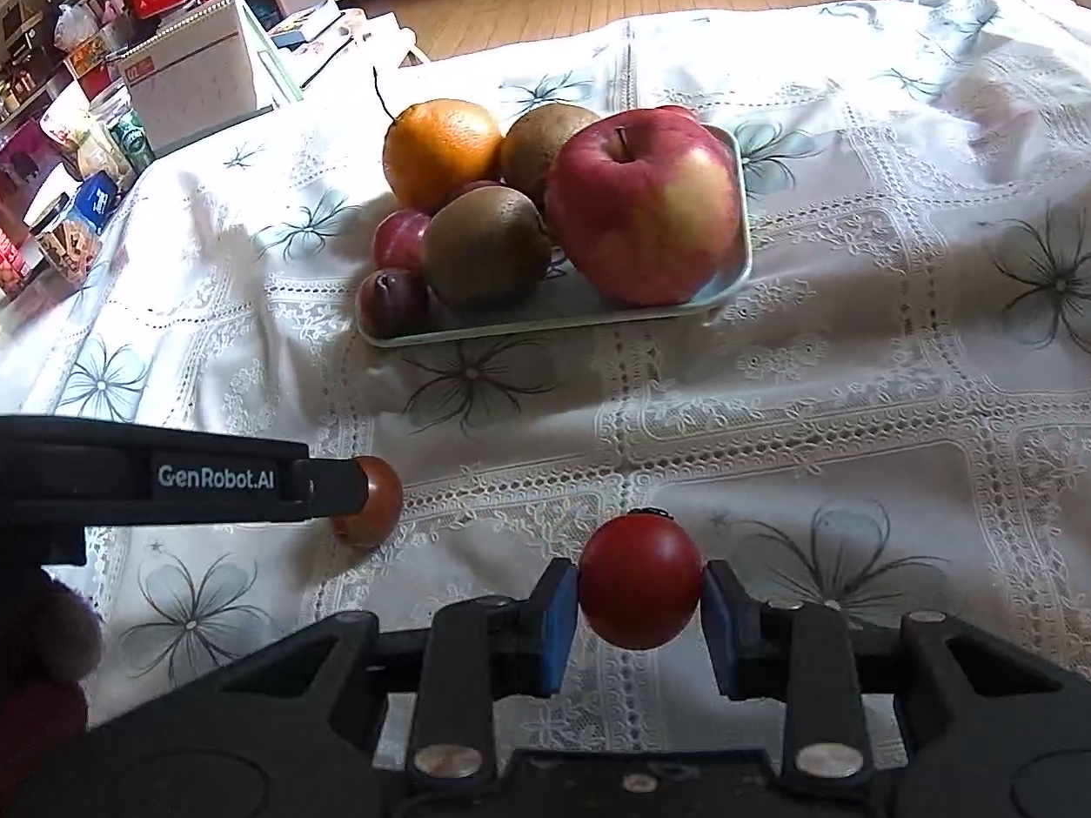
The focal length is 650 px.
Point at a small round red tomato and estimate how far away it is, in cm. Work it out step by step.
Pixel: (640, 581)
Edge pixels: (640, 509), (640, 651)
Size in the image = 651 − 509 = 142 px
True size ≈ 3.0 cm
Distance from the camera = focal length × true size / size in the image = 650 × 3.0 / 142 = 13.7 cm
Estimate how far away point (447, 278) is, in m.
0.271
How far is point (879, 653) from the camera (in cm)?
8.5
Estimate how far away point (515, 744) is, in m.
0.191
